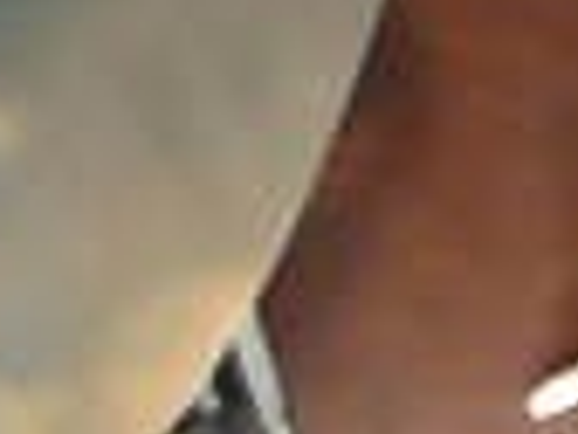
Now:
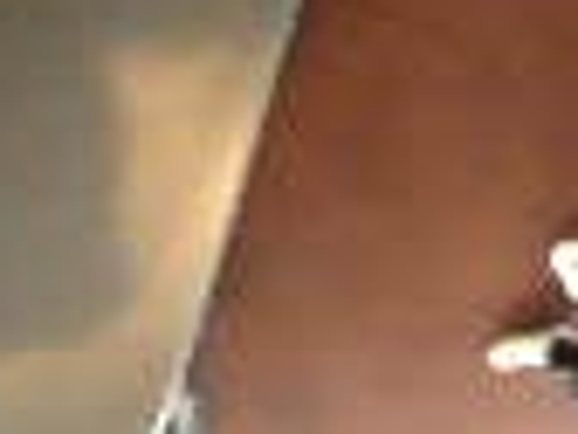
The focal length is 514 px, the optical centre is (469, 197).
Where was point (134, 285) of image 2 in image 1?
[298, 90]
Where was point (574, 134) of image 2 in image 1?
out of view
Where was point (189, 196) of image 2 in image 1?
[334, 40]
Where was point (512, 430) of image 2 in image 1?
out of view
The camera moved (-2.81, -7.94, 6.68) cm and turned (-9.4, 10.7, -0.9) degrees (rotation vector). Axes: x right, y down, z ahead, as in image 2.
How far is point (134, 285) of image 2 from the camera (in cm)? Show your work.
Same point in image 1: (298, 90)
Lens distortion: too large to triangulate
Depth ≈ 8.0 cm
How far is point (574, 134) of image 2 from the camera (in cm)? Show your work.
Same point in image 1: out of view, so can't triangulate
Depth ≈ 124.9 cm
